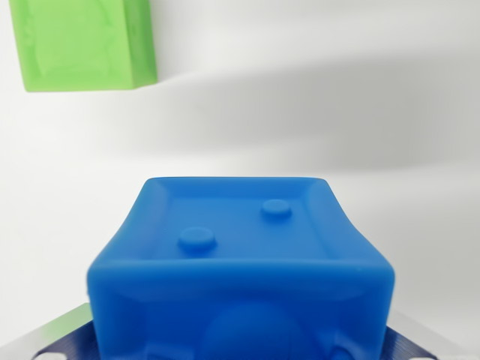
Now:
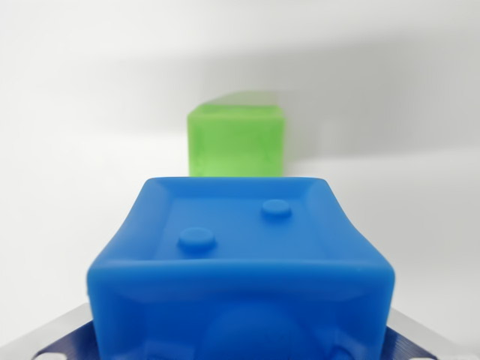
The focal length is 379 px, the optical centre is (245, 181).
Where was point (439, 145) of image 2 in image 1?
[339, 23]
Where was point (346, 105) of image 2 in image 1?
out of view
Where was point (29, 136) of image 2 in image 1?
out of view
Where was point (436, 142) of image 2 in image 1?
[336, 19]
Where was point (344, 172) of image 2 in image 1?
[235, 64]
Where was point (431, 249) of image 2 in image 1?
[345, 153]
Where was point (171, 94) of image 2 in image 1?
out of view
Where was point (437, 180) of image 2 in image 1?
[342, 67]
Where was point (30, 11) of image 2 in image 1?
out of view
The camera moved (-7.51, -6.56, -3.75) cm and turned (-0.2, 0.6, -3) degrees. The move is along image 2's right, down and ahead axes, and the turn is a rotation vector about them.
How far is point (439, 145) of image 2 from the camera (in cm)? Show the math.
Same point in image 1: (339, 23)
Lens distortion: small
Without the rotation = (339, 23) rotated by (0.2, -0.6, 3) degrees = (343, 27)
Shift in y = 27 - 145 = -118 px
Pixels from centre = 27 - 181 = -154 px
Depth = (focal length * move down - pixels from centre * move ahead) / shift = (379 * (-6.56) - (-154) * (-3.75)) / (-118) = (-2486.24 - 577.5) / (-118) = -3063.74 / (-118) = 26.0 cm
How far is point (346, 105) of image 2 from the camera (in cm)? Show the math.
Same point in image 1: out of view, so can't triangulate
Depth ≈ 25.5 cm
